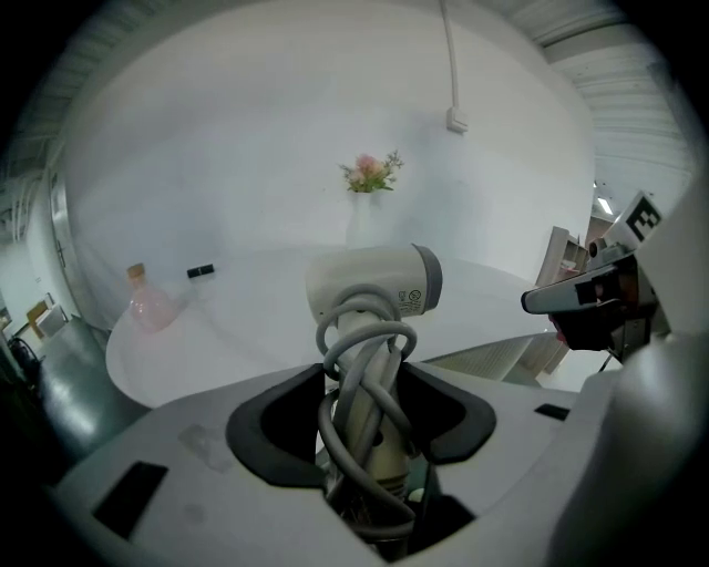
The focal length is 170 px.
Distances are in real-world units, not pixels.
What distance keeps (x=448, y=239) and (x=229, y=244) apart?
3.104ft

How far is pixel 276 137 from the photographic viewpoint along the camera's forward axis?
0.449 m

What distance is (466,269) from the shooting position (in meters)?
0.523

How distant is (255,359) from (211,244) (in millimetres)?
696

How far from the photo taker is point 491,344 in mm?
208

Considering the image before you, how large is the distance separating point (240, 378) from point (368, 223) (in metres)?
0.513

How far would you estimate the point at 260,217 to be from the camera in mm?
565

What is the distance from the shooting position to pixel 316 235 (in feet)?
2.042

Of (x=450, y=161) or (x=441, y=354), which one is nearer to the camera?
(x=441, y=354)

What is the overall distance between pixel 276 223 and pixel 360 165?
0.377 m

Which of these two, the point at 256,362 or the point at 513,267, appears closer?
the point at 256,362

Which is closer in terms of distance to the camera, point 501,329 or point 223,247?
point 501,329

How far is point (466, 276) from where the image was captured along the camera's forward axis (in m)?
0.460

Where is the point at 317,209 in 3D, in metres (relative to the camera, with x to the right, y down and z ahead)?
(-0.147, -0.273, 0.583)

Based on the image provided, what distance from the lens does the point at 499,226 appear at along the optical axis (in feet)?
2.274

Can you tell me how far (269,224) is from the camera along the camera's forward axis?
0.581 meters

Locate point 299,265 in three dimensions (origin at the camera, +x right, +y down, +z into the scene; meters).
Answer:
(-0.158, -0.050, 0.444)

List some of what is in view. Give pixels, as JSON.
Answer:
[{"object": "white hair dryer", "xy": [372, 282]}]
